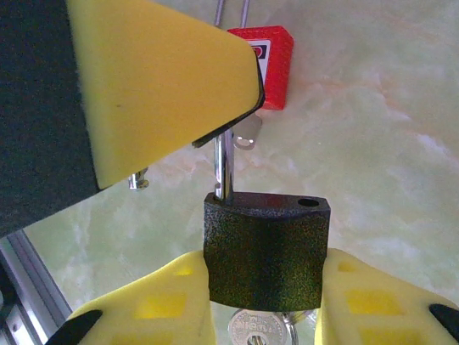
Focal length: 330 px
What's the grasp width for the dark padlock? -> ~1.2 in
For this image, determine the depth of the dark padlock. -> ~3.2 in
